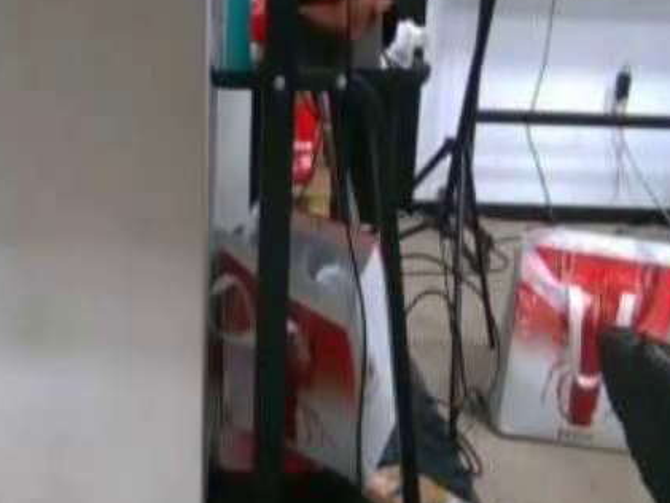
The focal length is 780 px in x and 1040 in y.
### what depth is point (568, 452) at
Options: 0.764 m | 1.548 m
1.548 m

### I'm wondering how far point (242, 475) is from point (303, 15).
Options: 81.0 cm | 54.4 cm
54.4 cm

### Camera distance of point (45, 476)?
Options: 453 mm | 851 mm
851 mm

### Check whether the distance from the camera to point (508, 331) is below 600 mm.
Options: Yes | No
No

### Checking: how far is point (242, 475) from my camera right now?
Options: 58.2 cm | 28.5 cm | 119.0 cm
119.0 cm

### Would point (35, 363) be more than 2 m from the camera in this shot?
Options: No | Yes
No

